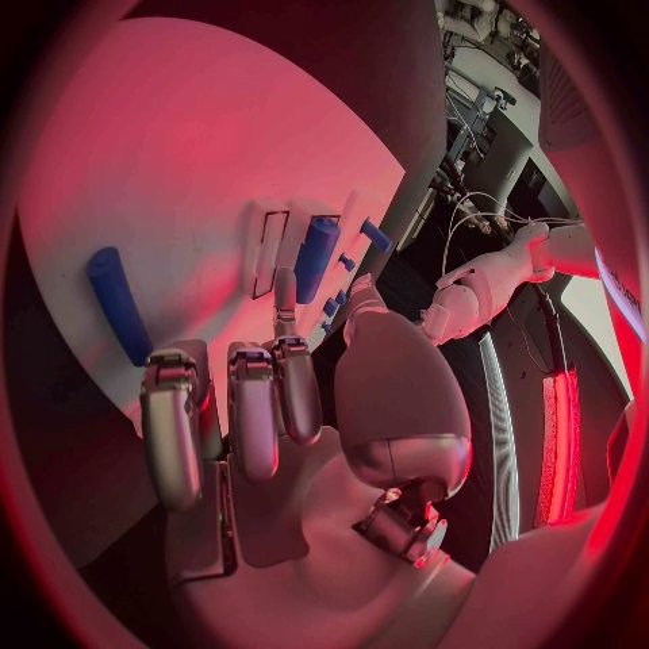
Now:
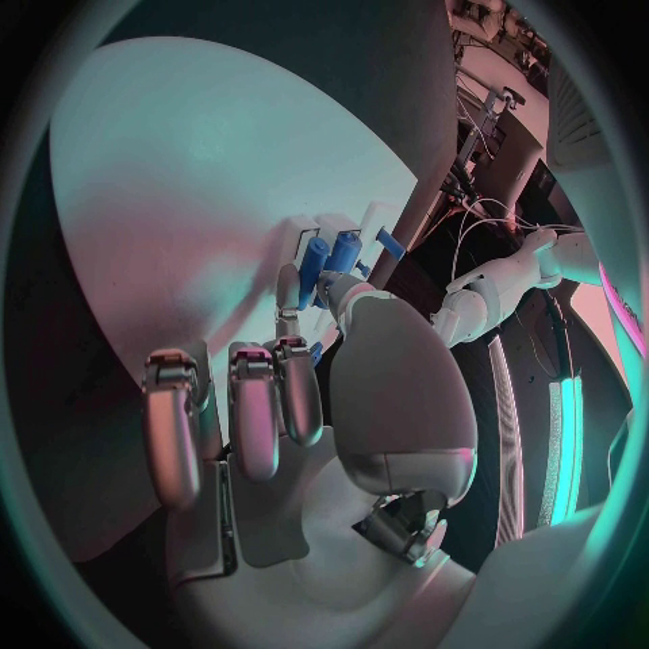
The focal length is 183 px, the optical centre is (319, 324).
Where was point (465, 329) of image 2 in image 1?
[456, 325]
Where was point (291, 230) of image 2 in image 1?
[256, 213]
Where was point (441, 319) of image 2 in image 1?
[431, 315]
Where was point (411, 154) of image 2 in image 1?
[397, 142]
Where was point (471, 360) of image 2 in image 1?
[462, 357]
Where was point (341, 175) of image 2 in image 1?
[315, 155]
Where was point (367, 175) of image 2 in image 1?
[346, 158]
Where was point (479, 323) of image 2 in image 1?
[470, 319]
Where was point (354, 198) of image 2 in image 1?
[333, 182]
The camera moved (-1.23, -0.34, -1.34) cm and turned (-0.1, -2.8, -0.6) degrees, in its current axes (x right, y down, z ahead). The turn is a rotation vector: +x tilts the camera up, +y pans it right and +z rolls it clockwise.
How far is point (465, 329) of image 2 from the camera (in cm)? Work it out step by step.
Match in image 1: (456, 325)
Lens distortion: too large to triangulate
Depth ≈ 28.8 cm
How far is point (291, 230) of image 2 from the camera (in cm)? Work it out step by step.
Match in image 1: (256, 213)
Lens distortion: too large to triangulate
Depth ≈ 10.7 cm
